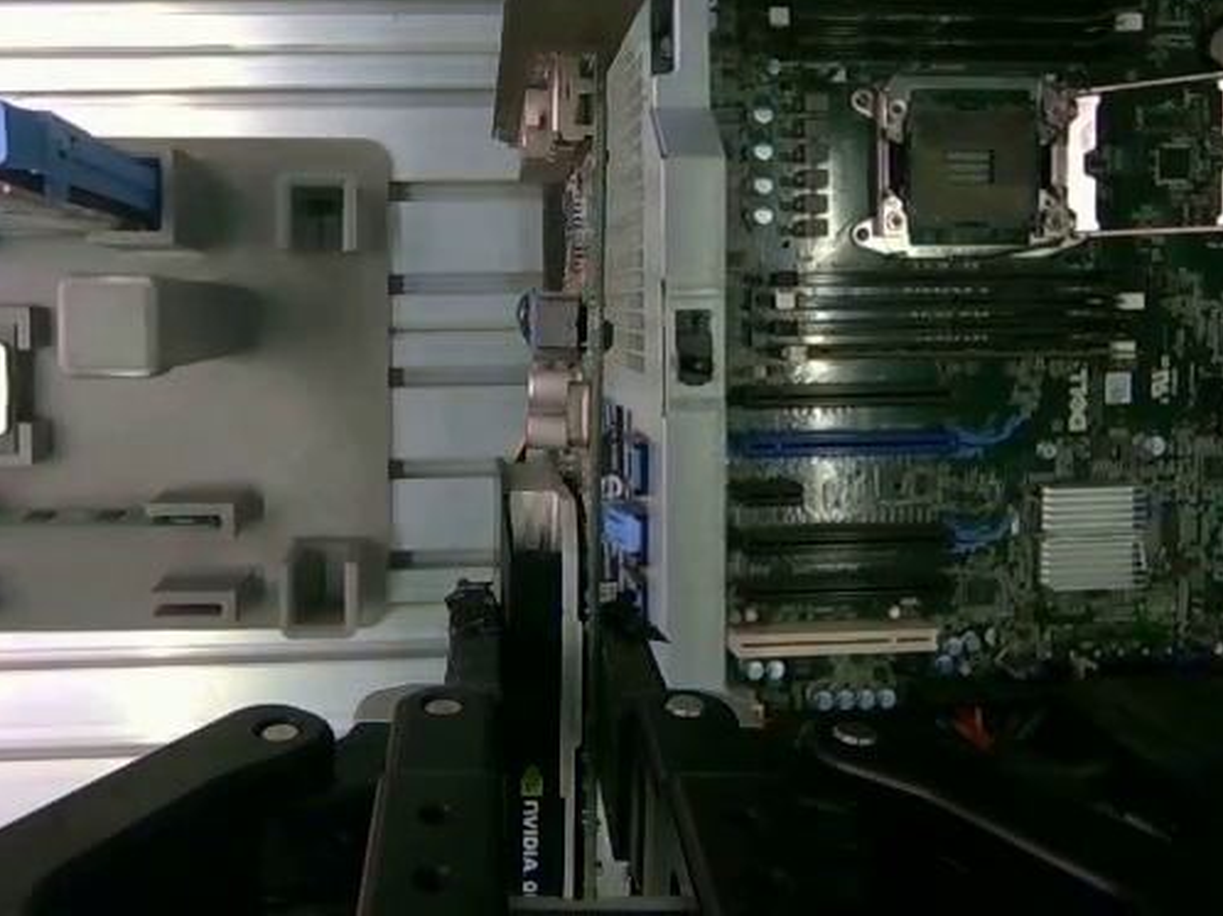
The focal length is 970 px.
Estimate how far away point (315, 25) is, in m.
0.411
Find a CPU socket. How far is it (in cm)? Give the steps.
Pixel: (981, 168)
Edge pixels: (873, 166), (1084, 166)
Apparent span = 1084 - 873 = 211 px
Real span ~ 8.8 cm
Distance from the camera = focal length * real span / apparent span = 970 * 8.8 / 211 = 40.5 cm
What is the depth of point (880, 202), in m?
0.401
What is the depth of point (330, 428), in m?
0.412
